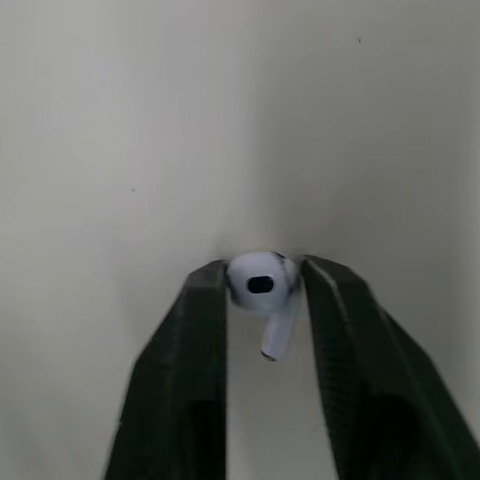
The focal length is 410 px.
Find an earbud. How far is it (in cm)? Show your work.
Pixel: (262, 279)
Edges: (243, 307), (298, 304)
Size in the image = √((298 - 243)² + (307 - 304)²) = 55 px
True size ≈ 1.4 cm
Depth = focal length × true size / size in the image = 410 × 1.4 / 55 = 10.4 cm
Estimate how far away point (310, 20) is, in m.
0.084
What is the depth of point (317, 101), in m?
0.089
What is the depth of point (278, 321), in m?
0.103
